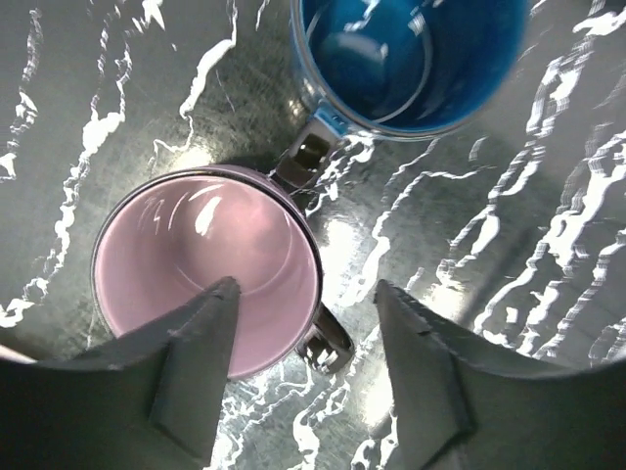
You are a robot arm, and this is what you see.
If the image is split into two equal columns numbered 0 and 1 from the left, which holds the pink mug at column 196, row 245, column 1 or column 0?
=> Column 0.
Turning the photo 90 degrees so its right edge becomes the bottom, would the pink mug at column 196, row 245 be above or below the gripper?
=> Above.
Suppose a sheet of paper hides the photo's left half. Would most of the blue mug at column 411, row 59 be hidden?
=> No.
